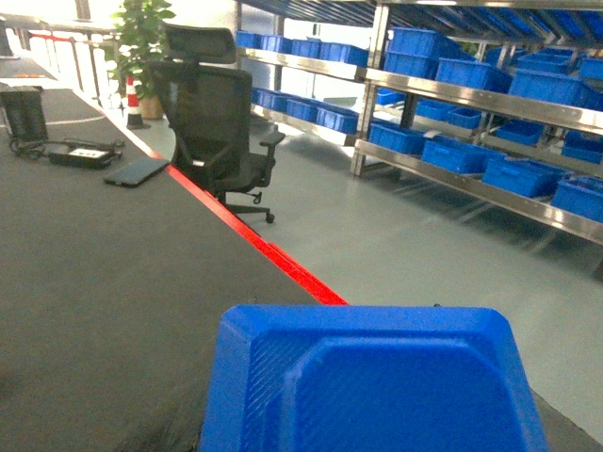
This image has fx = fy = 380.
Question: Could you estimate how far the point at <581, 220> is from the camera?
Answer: ~216.8 cm

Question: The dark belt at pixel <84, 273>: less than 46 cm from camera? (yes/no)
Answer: no

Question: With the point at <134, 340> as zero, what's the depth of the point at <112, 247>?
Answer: ~18.2 cm

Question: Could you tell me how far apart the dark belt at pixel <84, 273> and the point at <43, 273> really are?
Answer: ~5.5 cm

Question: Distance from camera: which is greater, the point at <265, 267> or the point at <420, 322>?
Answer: the point at <265, 267>

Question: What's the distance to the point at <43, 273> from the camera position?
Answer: ~56.4 cm

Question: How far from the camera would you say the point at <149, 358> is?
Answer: ~44.5 cm

